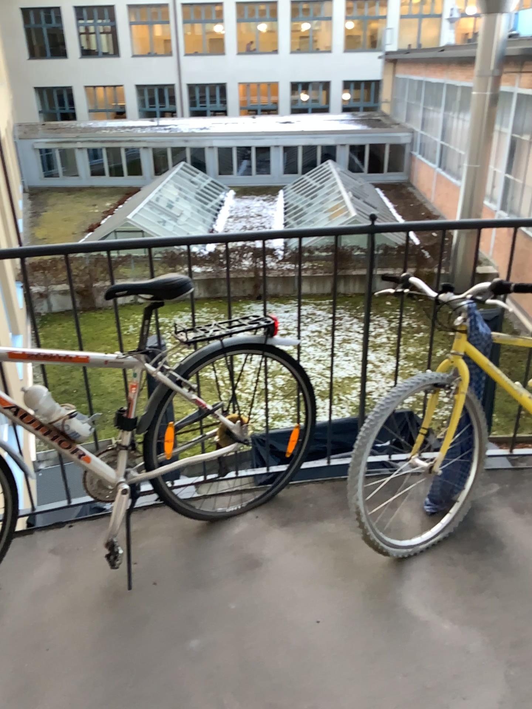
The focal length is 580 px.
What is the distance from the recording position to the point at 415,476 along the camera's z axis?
2.05 metres

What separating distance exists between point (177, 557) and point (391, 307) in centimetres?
120

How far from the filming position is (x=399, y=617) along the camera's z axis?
1764 millimetres

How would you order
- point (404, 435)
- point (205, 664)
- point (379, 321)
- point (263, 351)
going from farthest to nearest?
point (379, 321), point (263, 351), point (404, 435), point (205, 664)

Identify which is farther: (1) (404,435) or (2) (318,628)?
(1) (404,435)

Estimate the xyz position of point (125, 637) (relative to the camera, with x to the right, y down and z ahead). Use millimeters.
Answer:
(-410, 849, 1708)

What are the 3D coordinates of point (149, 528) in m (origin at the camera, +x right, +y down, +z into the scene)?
(-0.42, 0.66, 2.12)

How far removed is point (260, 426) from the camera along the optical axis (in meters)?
2.20

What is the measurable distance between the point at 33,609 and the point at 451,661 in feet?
4.10

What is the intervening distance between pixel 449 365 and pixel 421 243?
443 mm

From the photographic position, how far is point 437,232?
2.05m

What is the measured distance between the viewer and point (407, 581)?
74.2 inches

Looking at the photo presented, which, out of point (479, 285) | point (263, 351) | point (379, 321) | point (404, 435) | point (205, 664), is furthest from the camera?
point (379, 321)

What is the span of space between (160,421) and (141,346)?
269mm

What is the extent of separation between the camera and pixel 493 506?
2191mm

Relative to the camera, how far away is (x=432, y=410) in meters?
2.01

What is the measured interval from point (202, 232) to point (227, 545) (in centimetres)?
108

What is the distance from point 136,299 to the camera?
1.87 m

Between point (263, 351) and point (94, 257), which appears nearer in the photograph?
point (94, 257)

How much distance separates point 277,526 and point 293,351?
636 millimetres

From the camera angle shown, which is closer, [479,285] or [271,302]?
[479,285]

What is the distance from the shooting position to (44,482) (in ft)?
6.97

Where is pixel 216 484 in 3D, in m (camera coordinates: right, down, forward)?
(-0.19, 0.54, 2.27)
